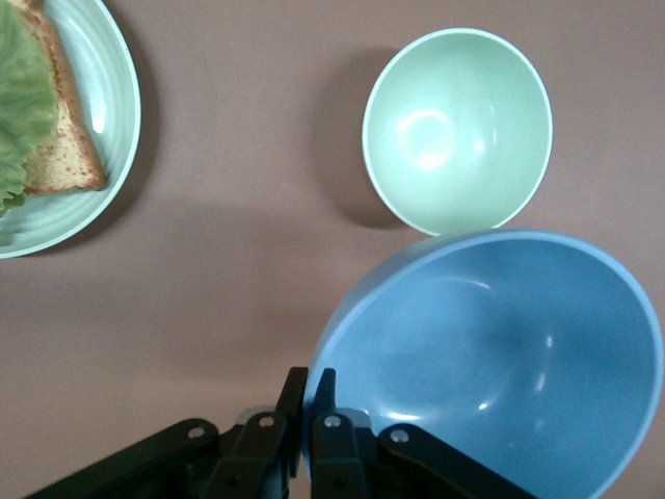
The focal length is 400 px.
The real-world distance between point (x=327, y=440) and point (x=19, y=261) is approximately 283mm.
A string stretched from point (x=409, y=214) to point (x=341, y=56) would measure 128mm.
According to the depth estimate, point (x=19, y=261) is 280mm from the camera.
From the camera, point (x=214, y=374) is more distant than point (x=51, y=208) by 44mm.
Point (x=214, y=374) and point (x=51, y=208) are 167mm apart.
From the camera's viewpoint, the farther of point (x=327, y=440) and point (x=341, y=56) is point (x=341, y=56).
